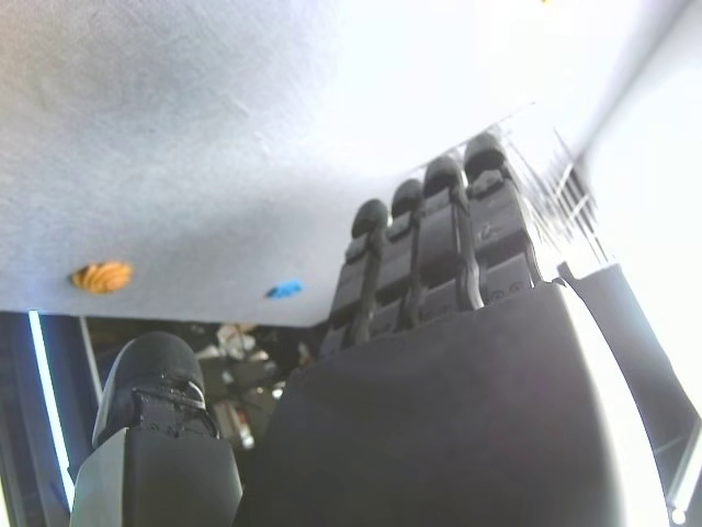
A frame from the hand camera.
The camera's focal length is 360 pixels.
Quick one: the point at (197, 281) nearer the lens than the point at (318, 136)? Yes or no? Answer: No.
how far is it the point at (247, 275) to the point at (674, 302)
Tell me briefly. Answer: 58.7 cm
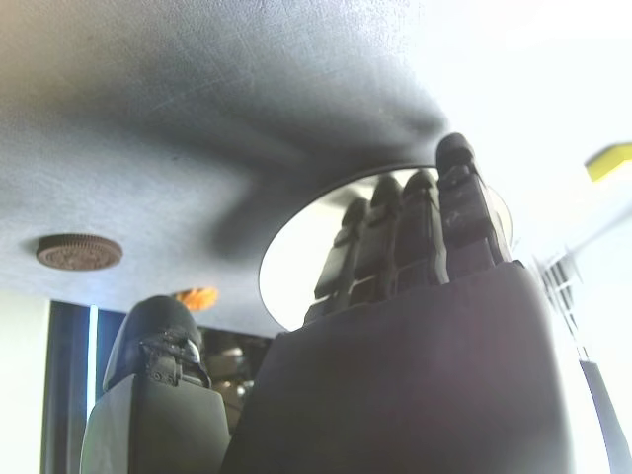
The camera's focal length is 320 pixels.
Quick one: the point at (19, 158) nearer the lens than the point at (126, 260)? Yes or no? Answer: Yes.
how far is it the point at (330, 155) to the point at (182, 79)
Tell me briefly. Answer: 7.8 cm
